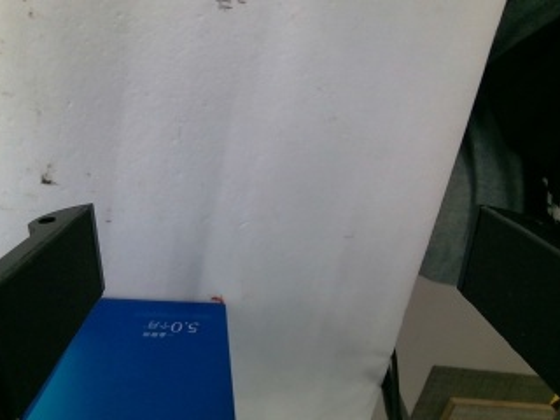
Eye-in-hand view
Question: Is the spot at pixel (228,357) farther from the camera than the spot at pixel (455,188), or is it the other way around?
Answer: The spot at pixel (455,188)

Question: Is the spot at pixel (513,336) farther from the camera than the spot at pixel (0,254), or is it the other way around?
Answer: The spot at pixel (0,254)

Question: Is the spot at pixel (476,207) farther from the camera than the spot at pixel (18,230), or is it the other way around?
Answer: The spot at pixel (476,207)

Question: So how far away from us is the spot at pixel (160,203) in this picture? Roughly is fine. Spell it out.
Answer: Two hundred thirty-four millimetres

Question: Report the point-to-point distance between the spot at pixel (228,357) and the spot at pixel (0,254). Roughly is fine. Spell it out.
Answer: One hundred fifty-eight millimetres

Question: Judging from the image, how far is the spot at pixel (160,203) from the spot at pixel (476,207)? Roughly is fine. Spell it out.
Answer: Three hundred nine millimetres

